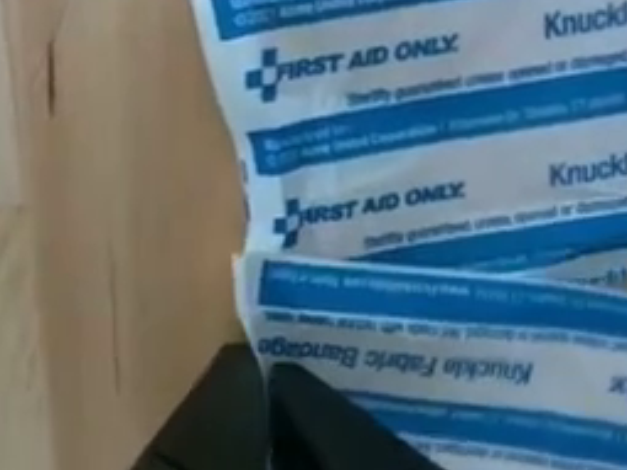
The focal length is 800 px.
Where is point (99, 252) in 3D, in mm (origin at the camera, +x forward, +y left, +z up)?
(101, 28, -2)

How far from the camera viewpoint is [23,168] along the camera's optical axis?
98 millimetres

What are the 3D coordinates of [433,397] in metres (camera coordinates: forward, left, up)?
(0.112, -0.016, -0.022)

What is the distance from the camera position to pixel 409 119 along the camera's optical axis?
0.348 ft

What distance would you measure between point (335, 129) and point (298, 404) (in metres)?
0.04

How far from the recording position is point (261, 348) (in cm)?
10.7

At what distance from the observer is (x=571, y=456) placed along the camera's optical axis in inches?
4.59

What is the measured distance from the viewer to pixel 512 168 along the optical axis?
0.359 feet

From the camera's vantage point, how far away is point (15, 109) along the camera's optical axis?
0.10m

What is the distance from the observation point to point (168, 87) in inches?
3.93

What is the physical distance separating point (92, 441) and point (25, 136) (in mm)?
42

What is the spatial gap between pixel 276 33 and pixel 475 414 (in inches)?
2.29

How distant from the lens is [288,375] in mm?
101

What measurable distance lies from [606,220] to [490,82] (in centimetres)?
2.4

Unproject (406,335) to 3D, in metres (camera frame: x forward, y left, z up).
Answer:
(0.110, -0.012, -0.014)

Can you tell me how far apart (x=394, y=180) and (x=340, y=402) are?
0.03 metres

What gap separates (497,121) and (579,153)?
0.01 meters

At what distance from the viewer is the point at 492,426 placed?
114mm
